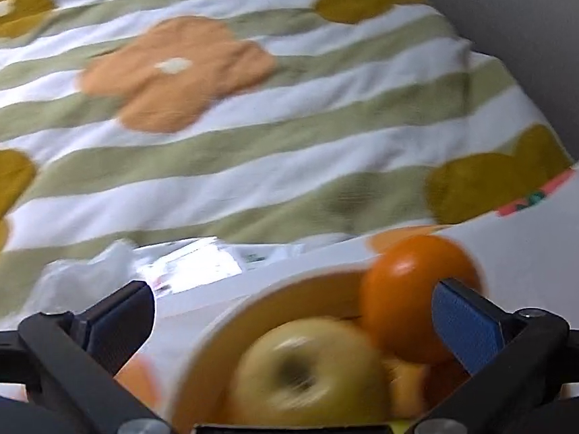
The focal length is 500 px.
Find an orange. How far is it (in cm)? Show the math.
Pixel: (396, 285)
Edge pixels: (390, 354), (442, 237)
Apparent size = sqrt((442 - 390)^2 + (354 - 237)^2) = 128 px
Real size ≈ 5.7 cm
Distance from the camera = focal length * real size / apparent size = 500 * 5.7 / 128 = 22.3 cm
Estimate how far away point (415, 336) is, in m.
0.202
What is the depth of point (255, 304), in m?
0.240
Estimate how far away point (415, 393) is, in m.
0.215
